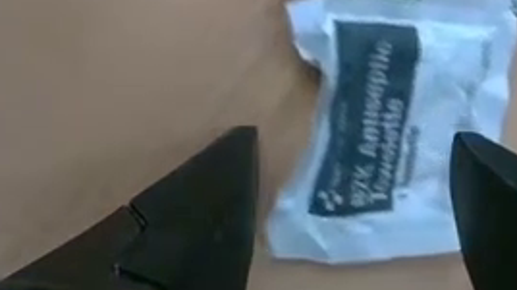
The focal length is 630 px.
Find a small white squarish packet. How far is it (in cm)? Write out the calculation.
Position in the image: (411, 58)
Edge pixels: (380, 259), (404, 2)
Size in pixels = sqrt((404 - 380)**2 + (259 - 2)**2) = 258 px
True size ~ 4.1 cm
Distance from the camera = focal length * true size / size in pixels = 630 * 4.1 / 258 = 10.0 cm
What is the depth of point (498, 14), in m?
0.101
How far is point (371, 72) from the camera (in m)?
0.092
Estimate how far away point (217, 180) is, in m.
0.082
